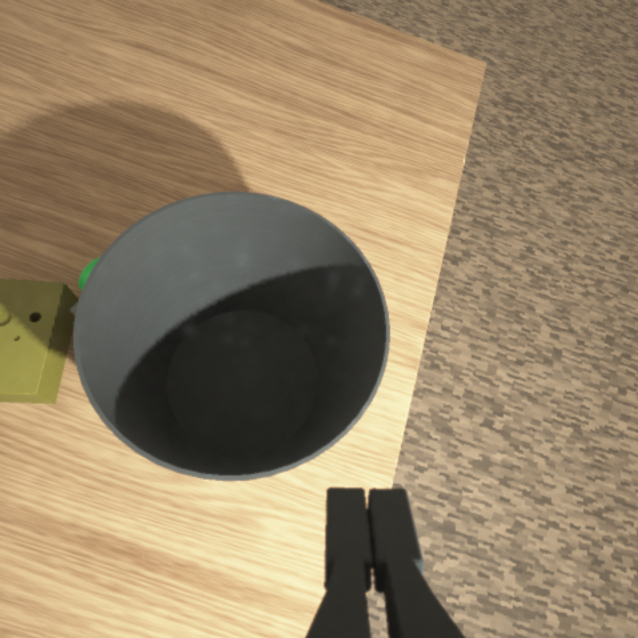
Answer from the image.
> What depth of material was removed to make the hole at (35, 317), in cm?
1 centimeter
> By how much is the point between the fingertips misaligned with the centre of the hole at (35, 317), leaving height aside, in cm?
24 centimeters
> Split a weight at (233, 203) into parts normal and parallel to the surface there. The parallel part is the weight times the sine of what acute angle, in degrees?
88°
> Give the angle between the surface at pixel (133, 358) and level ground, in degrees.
79°
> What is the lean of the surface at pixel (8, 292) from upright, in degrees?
90°
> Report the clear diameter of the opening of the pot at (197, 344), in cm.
17 centimeters
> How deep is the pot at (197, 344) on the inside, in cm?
13 centimeters
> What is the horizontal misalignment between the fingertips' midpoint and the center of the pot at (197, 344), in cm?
10 centimeters
